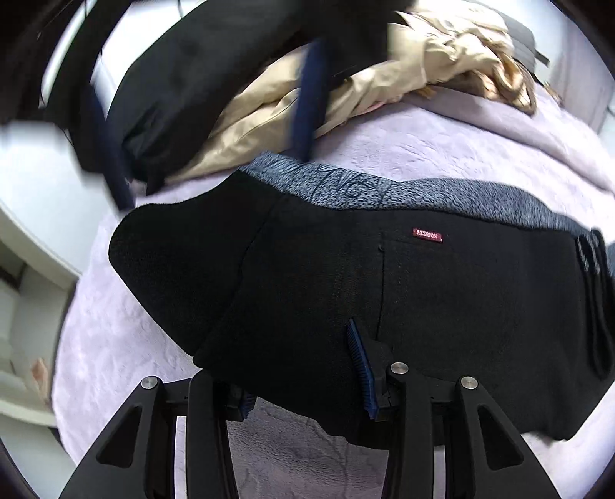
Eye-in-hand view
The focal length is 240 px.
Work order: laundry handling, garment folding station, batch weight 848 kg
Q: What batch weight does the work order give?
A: The work order gives a batch weight of 848 kg.
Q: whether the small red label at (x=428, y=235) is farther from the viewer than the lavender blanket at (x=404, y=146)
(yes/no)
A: no
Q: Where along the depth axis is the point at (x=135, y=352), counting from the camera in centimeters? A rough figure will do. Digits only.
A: 13
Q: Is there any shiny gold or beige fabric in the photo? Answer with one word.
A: Yes
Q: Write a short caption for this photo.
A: Black gripper fingers reach toward a dark garment with a grey band, spread on a pale cover.
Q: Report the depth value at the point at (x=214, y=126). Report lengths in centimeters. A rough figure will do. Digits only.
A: 19
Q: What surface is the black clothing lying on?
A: It is lying on a pale lavender, slightly wrinkled fabric cover.
